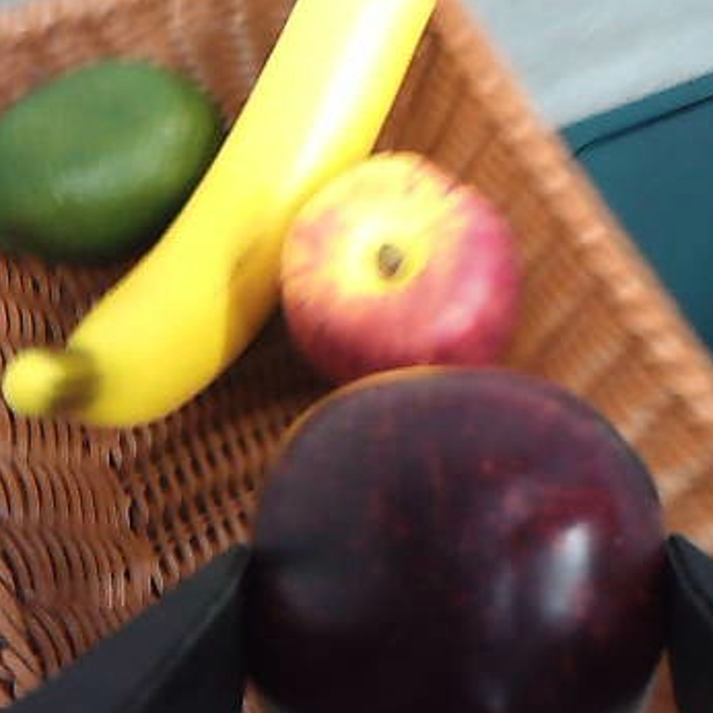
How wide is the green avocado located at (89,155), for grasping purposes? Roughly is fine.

6cm

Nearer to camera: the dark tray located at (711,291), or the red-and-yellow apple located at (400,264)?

The red-and-yellow apple

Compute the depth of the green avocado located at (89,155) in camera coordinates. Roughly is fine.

28cm

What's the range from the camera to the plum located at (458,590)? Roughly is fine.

10cm

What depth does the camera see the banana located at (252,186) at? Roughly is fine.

28cm

